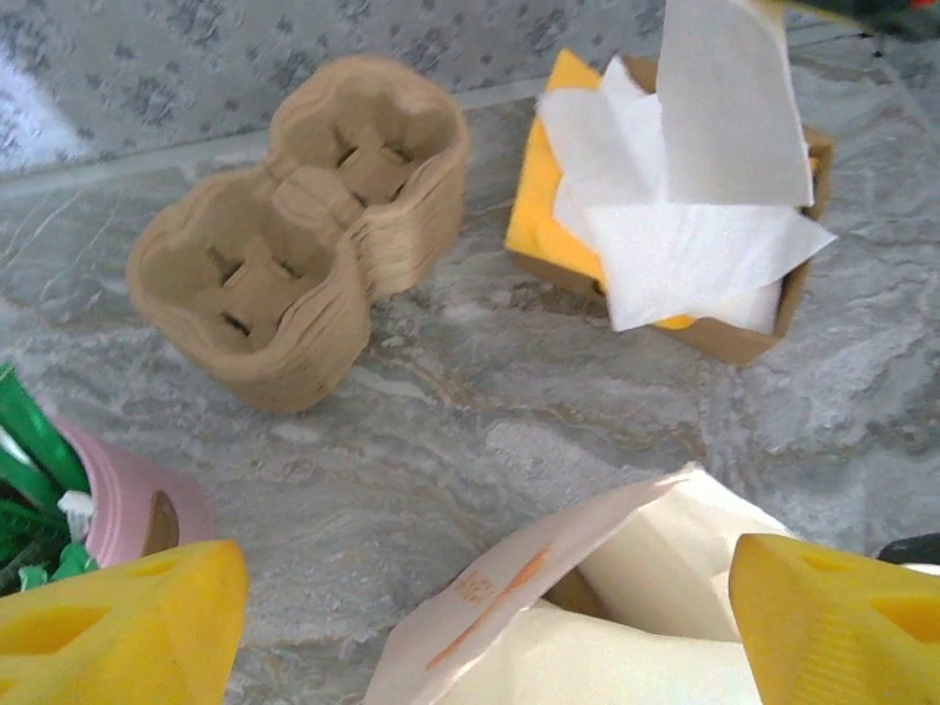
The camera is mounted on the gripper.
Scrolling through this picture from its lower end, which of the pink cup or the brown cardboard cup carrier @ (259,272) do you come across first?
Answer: the pink cup
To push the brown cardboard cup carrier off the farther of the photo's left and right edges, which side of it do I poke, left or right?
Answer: left
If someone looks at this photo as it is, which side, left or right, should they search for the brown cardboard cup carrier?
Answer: left
